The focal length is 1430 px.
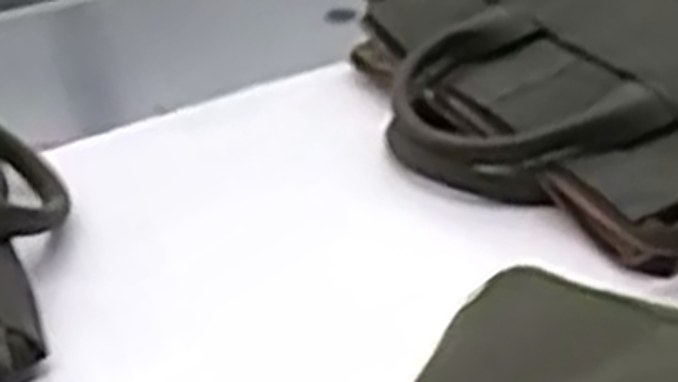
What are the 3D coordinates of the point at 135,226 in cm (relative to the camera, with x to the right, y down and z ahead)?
(-9.2, 1.6, 64.4)

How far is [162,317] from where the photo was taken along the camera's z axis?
0.587 metres

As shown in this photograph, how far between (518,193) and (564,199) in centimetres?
2.4

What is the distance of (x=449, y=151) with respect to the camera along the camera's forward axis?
0.699 metres

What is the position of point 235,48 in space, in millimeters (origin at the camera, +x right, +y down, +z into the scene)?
(-71, -98, 982)

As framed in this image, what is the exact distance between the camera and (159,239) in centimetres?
64.1

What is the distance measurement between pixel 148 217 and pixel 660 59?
0.276 metres

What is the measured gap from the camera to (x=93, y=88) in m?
0.935

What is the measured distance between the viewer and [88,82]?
0.931 meters

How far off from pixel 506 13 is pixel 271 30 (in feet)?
0.805

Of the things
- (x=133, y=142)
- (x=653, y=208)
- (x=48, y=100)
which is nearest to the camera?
(x=653, y=208)

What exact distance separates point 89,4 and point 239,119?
0.703ft

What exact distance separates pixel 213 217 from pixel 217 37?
1.043ft

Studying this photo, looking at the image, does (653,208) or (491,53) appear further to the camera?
(491,53)

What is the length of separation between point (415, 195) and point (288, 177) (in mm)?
65

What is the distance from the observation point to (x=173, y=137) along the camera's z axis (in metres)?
0.748

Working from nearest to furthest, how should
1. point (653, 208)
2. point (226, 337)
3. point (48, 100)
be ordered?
point (226, 337), point (653, 208), point (48, 100)

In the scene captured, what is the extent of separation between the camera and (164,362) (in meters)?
0.559

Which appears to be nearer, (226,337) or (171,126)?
(226,337)

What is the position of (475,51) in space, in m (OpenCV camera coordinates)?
(0.074, -0.076, 0.777)

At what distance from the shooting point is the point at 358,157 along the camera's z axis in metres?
0.734

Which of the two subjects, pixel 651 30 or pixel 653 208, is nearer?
pixel 653 208

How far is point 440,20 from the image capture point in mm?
791
